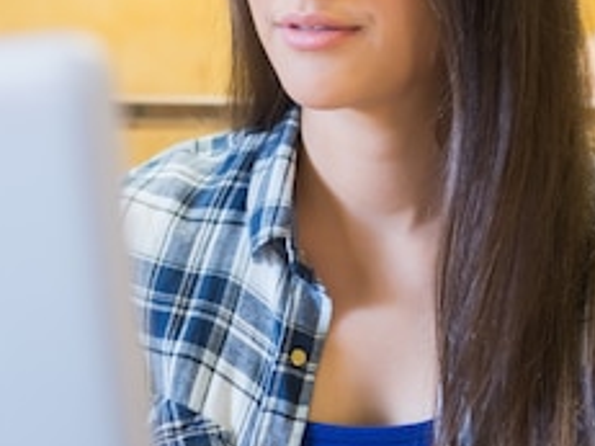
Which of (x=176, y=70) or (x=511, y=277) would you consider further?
(x=176, y=70)

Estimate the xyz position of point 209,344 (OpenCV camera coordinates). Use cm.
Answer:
(-6, 8, 100)

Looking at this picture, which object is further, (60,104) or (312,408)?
(312,408)

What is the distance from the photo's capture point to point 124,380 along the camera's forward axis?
0.32 meters

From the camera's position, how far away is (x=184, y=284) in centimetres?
103

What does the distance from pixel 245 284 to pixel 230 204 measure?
0.07 meters

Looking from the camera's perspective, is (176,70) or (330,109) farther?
(176,70)

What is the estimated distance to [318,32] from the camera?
94 centimetres

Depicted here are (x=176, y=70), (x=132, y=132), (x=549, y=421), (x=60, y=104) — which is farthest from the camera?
(x=176, y=70)

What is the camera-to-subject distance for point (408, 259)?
1.04 metres

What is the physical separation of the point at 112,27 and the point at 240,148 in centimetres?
152

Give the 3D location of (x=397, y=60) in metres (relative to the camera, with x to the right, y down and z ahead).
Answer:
(0.06, -0.10, 0.97)

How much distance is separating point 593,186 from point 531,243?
0.25ft

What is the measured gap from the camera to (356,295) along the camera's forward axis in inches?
41.0

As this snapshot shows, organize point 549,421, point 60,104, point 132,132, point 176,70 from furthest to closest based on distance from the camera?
point 176,70
point 132,132
point 549,421
point 60,104

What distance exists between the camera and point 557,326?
921mm

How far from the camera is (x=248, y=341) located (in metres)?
1.00

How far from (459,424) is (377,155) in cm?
21

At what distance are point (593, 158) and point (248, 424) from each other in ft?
0.93

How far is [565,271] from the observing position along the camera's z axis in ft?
3.06

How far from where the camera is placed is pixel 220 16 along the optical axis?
129cm

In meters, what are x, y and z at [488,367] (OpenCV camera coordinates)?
(0.11, 0.09, 0.91)

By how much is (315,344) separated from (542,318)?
0.15 metres
